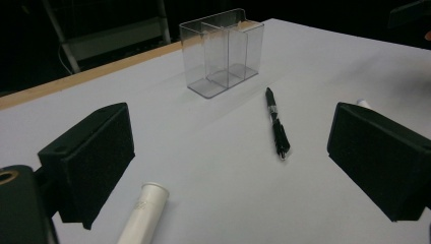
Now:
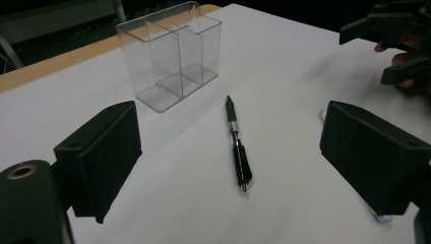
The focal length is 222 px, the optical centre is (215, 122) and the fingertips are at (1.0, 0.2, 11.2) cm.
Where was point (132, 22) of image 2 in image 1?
[191, 23]
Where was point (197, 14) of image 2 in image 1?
[243, 19]
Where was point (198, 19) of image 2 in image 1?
[244, 24]
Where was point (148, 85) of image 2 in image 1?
[200, 77]
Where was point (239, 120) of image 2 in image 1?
[278, 106]
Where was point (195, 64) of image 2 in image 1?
[239, 65]
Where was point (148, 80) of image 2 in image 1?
[200, 73]
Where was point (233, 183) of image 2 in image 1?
[272, 152]
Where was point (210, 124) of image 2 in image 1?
[252, 108]
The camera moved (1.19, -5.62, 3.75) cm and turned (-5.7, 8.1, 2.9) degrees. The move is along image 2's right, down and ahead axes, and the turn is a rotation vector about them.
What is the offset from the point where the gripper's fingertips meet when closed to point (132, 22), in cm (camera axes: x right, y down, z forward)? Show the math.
Same point in image 1: (191, 23)
Lens distortion: small
Without the rotation = (191, 23) rotated by (5.7, -8.1, -2.9) degrees = (150, -6)
Disparity in y = -6 - 22 = -28 px
Pixels from centre = -6 - 122 = -128 px
Depth = (focal length * move down - pixels from centre * move ahead) / disparity = (222 * (-5.62) - (-128) * 3.75) / (-28) = (-1247.64 - (-480)) / (-28) = -767.64 / (-28) = 27.4 cm
Right of the camera = (x - centre x) * depth / focal length = (132 - 215) * 27.4 / 222 = -10.2 cm
Down from the camera = (y - centre y) * depth / focal length = (22 - 122) * 27.4 / 222 = -12.3 cm
Offset = (right, down, depth) - fingertips = (-10.2, -12.3, 27.4) - (1.0, 0.2, 11.2) = (-11.2, -12.5, 16.2) cm
Between the fingers? no
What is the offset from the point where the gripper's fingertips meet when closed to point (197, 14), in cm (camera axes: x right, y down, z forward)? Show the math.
Same point in image 1: (243, 19)
Lens distortion: small
Without the rotation = (243, 19) rotated by (5.7, -8.1, -2.9) degrees = (206, -9)
Disparity in y = -9 - 14 = -23 px
Pixels from centre = -9 - 122 = -131 px
Depth = (focal length * move down - pixels from centre * move ahead) / disparity = (222 * (-5.62) - (-131) * 3.75) / (-23) = (-1247.64 - (-491.25)) / (-23) = -756.39 / (-23) = 32.9 cm
Right of the camera = (x - centre x) * depth / focal length = (197 - 215) * 32.9 / 222 = -2.7 cm
Down from the camera = (y - centre y) * depth / focal length = (14 - 122) * 32.9 / 222 = -16.0 cm
Offset = (right, down, depth) - fingertips = (-2.7, -16.0, 32.9) - (1.0, 0.2, 11.2) = (-3.7, -16.2, 21.7) cm
Between the fingers? no
